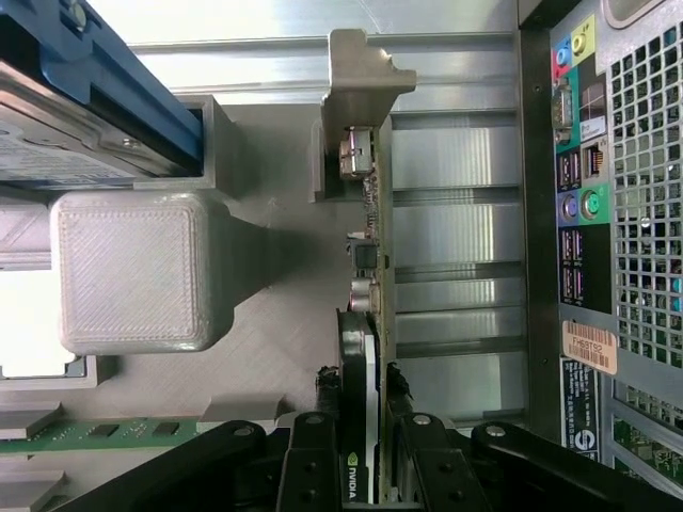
1. Need the camera-distance difference: the surface at (234, 43) minus the gpu located at (369, 257). [cm]
7 cm
2. Need the camera-distance difference: the surface at (450, 117) minus the hard drive located at (52, 150). [cm]
9 cm
3. Need the camera-distance difference: the surface at (607, 451) minus the surface at (586, 99). [cm]
3 cm
4. Need the camera-distance difference: the surface at (42, 430) minus the surface at (444, 431). [cm]
9 cm
5. If I'm looking through this camera, how far away is the surface at (456, 191), in cm?
22 cm
6. distance from the gpu located at (369, 257) to the surface at (42, 430), in cm?
18 cm
7. How distant is the hard drive located at (52, 150) from the surface at (234, 43), in cm?
12 cm
8. Calculate the distance from the surface at (607, 451) to the surface at (444, 431). [cm]
16 cm
